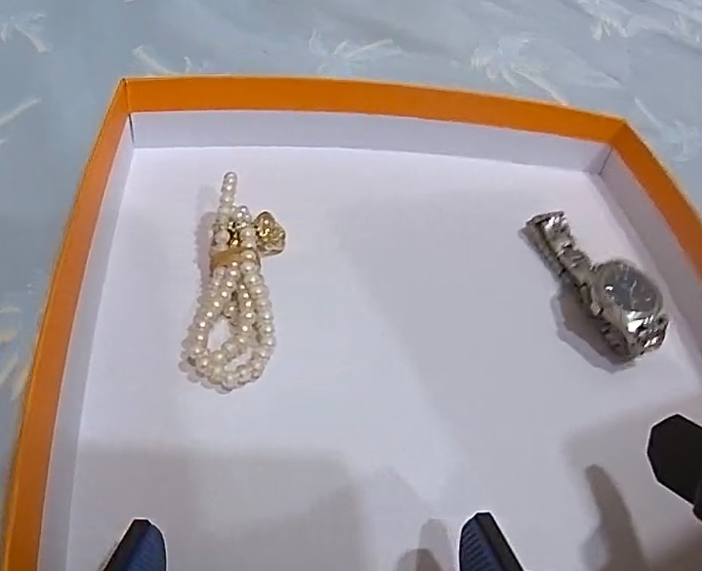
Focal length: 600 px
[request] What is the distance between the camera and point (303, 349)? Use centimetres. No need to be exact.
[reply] Around 17 centimetres
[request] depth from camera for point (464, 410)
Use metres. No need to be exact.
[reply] Around 0.16 metres
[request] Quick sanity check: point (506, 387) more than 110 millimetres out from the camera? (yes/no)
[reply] Yes
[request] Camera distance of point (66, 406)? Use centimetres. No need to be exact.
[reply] Around 13 centimetres
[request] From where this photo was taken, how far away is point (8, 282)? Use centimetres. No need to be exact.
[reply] Around 17 centimetres
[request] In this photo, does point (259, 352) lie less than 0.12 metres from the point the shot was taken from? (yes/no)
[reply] No
